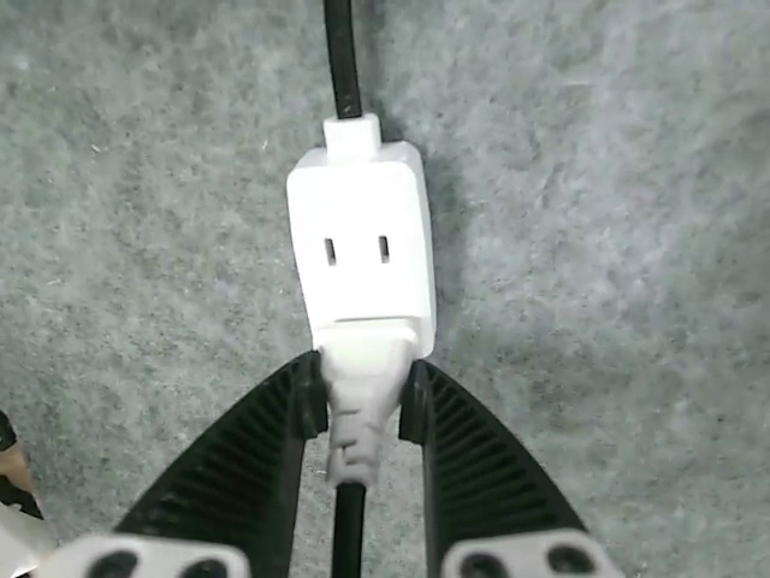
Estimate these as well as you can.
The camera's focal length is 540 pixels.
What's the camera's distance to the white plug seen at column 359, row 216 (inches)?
Depth: 4.3 inches.
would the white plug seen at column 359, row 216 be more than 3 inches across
nope
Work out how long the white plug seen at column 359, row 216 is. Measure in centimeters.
Around 6.3 centimeters, longest side.
